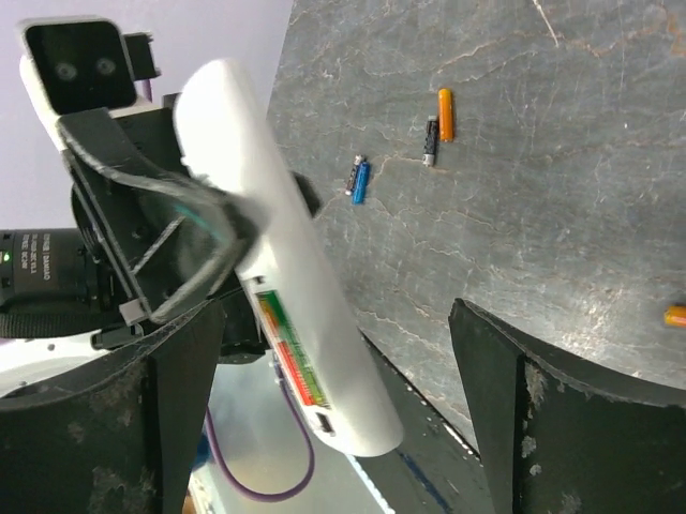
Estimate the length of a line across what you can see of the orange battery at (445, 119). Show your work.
True size ~ 4.4 cm
Edge pixels: (444, 89), (447, 141)
Size in pixels = sqrt((447 - 444)**2 + (141 - 89)**2) = 52 px
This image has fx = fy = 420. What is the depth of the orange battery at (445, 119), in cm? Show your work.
Distance from the camera = focal length * true size / size in pixels = 420 * 4.4 / 52 = 35.5 cm
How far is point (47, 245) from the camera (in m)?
0.240
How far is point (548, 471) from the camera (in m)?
0.081
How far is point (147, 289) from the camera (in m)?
0.175
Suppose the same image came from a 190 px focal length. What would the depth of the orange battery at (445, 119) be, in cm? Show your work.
Distance from the camera = focal length * true size / size in pixels = 190 * 4.4 / 52 = 16.1 cm
